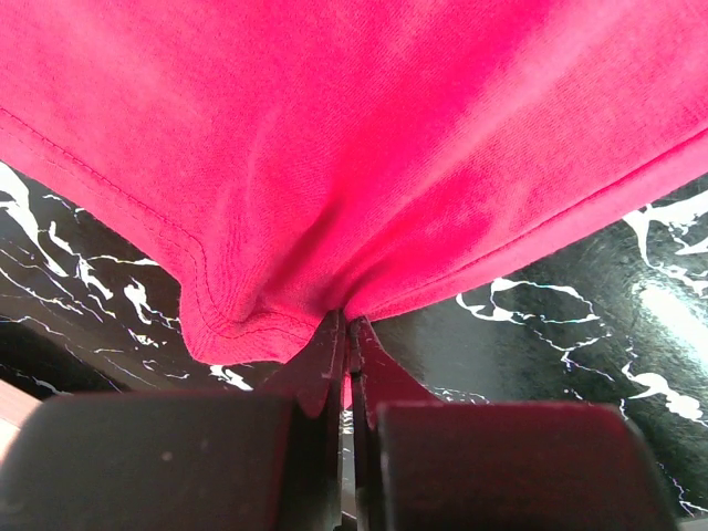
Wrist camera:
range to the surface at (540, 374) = 14.7 centimetres
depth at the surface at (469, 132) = 10.2 centimetres
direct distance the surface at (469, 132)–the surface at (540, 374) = 9.0 centimetres
